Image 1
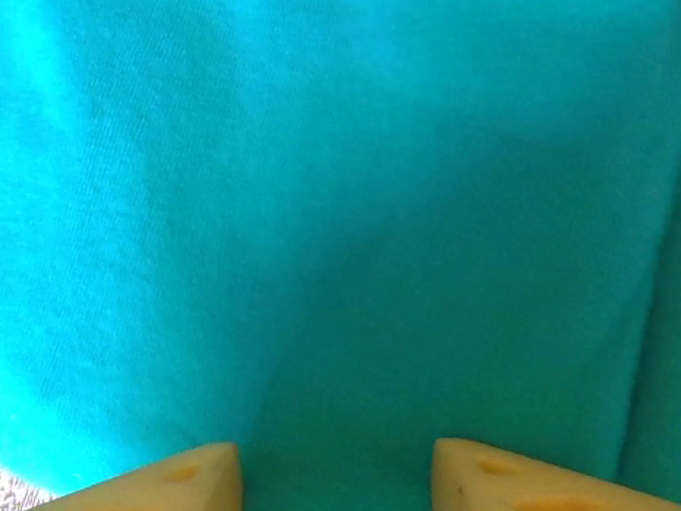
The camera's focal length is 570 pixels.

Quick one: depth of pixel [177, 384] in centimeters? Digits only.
11.4
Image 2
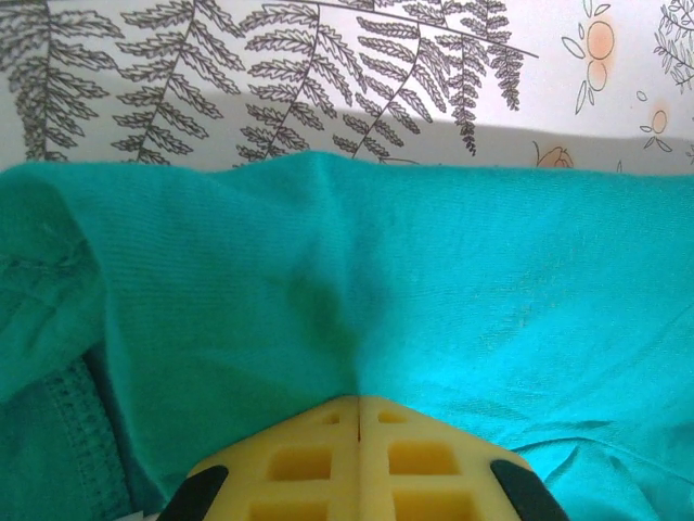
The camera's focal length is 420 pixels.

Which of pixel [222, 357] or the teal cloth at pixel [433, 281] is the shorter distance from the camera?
pixel [222, 357]
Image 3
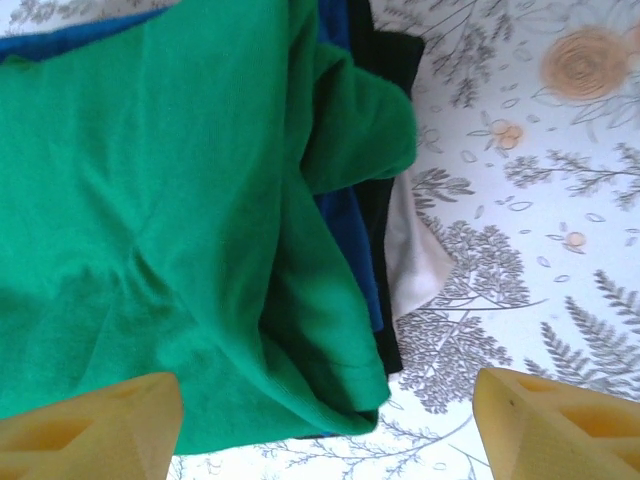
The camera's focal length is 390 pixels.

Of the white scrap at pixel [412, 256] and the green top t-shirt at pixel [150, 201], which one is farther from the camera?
white scrap
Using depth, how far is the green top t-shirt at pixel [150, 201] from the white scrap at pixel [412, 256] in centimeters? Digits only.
14.1
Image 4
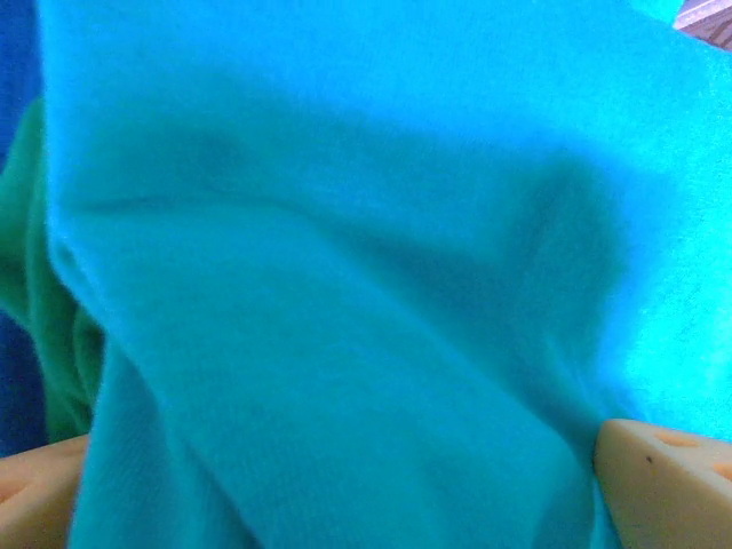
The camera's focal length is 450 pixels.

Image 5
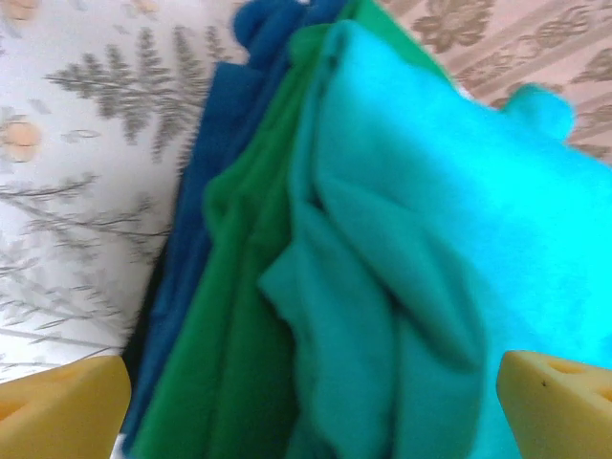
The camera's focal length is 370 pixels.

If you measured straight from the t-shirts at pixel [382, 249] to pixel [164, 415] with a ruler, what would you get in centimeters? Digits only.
7.1
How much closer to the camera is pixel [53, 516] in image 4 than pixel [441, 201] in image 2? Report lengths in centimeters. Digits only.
2.3
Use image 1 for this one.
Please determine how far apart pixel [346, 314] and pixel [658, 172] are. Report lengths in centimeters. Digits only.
5.9
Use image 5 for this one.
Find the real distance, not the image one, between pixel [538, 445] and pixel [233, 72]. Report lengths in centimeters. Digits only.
14.5
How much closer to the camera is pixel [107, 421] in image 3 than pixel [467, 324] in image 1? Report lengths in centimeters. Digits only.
3.5
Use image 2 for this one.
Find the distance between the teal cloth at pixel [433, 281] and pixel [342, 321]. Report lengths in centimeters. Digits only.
2.3
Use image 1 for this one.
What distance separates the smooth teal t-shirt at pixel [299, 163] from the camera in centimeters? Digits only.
10.9
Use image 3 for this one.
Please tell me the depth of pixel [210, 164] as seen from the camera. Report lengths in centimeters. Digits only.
13.0
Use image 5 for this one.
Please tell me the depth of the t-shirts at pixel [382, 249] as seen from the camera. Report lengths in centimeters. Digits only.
9.2
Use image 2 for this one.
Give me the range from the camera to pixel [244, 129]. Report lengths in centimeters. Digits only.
8.3
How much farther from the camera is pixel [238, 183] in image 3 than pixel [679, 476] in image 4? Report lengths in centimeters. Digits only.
5.4
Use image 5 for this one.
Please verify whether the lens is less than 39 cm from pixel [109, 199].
yes
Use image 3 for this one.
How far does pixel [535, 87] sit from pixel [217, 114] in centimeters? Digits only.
17.7
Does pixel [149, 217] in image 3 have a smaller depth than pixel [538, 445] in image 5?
no
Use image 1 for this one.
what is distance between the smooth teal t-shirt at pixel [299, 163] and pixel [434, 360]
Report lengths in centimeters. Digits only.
4.4
